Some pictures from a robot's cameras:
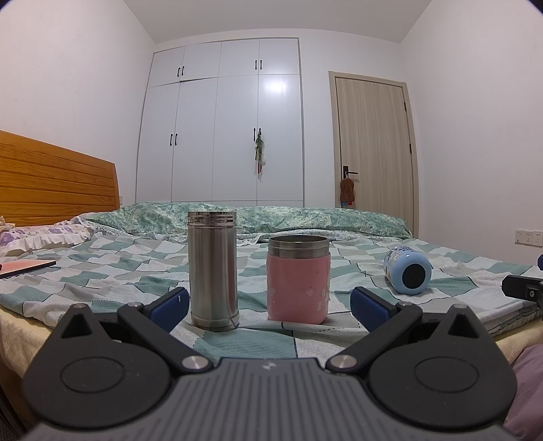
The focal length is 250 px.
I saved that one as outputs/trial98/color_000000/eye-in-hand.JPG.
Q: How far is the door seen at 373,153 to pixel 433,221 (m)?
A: About 0.90 metres.
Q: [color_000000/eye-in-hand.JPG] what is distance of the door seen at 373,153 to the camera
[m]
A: About 2.34 metres.
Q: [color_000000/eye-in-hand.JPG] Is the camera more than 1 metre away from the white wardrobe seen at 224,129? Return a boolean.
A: True
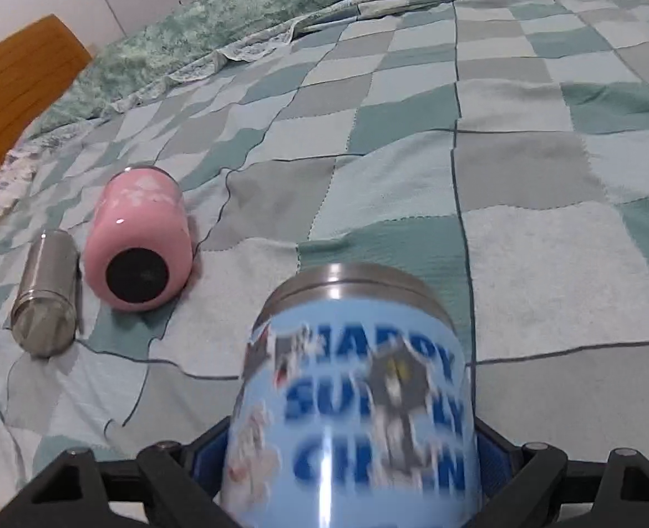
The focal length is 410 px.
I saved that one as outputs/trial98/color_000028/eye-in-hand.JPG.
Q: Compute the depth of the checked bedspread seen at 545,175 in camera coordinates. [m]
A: About 0.24 metres.
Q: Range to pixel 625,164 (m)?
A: About 0.22 metres.
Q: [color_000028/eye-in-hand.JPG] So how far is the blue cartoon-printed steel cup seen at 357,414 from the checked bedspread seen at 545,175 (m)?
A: About 0.23 metres.
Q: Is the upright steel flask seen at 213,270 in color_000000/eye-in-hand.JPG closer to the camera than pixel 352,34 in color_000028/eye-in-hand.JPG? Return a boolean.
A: True
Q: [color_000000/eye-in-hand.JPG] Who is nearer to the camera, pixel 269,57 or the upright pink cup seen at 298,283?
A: The upright pink cup seen at 298,283.
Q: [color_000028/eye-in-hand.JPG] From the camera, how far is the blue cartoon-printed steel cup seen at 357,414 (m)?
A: About 0.08 metres.
